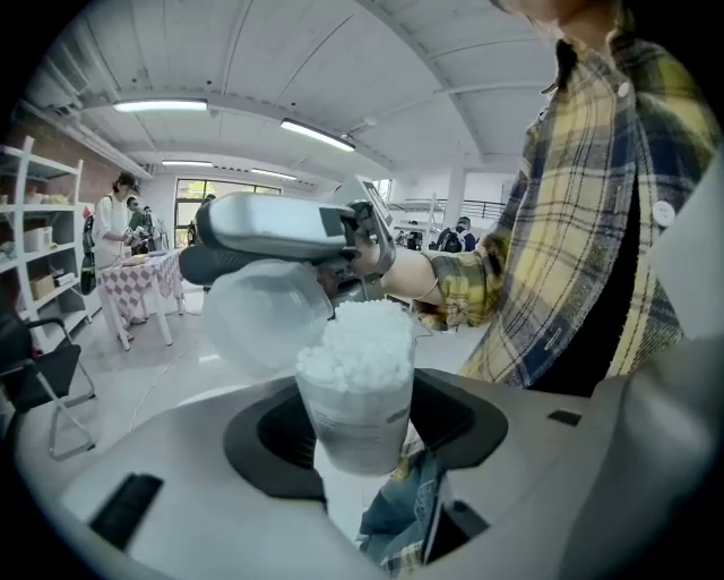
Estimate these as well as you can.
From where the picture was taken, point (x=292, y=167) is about 12.0 ft away.
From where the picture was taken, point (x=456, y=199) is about 8.3 ft away.
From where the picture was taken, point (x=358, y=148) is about 8.9 ft away.
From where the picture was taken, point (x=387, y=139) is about 7.9 ft away.
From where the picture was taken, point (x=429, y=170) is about 9.7 ft away.
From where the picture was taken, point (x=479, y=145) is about 5.9 ft away.
